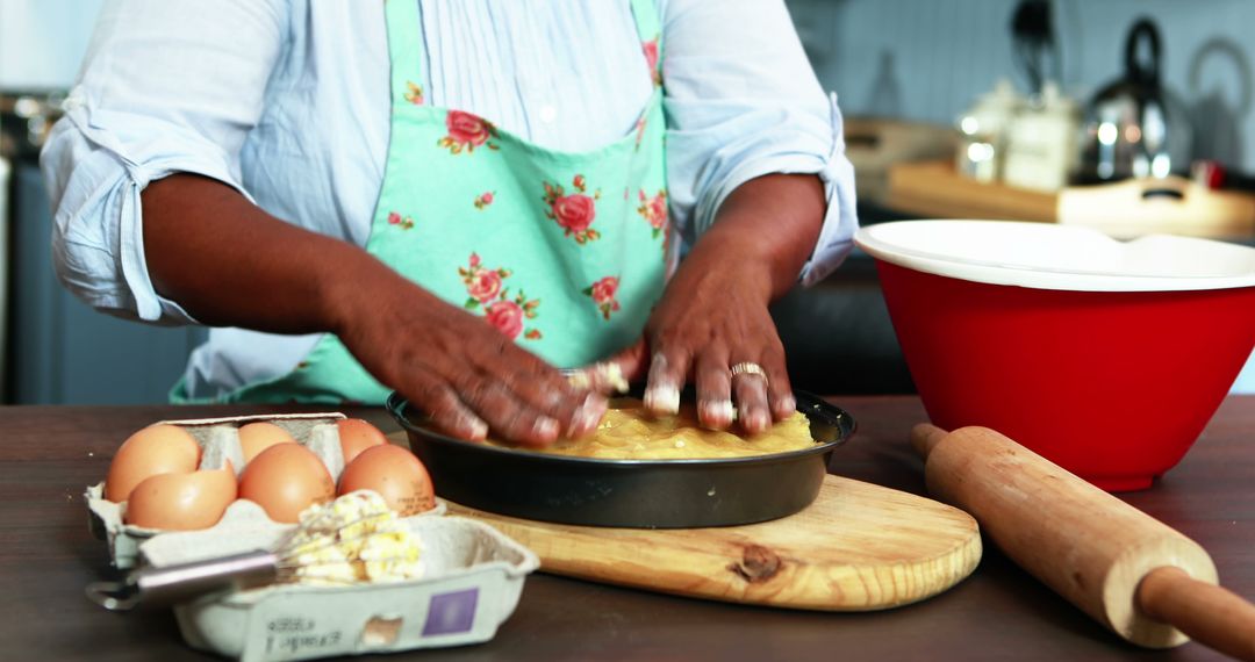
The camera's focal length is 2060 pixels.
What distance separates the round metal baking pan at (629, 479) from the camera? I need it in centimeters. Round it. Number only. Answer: 104
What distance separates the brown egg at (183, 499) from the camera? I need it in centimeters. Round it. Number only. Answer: 97
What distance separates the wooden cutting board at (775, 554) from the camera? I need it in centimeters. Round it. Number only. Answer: 102
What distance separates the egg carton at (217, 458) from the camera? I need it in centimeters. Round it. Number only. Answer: 103
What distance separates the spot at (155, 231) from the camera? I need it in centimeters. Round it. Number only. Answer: 126
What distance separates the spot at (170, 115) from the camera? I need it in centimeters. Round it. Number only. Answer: 129
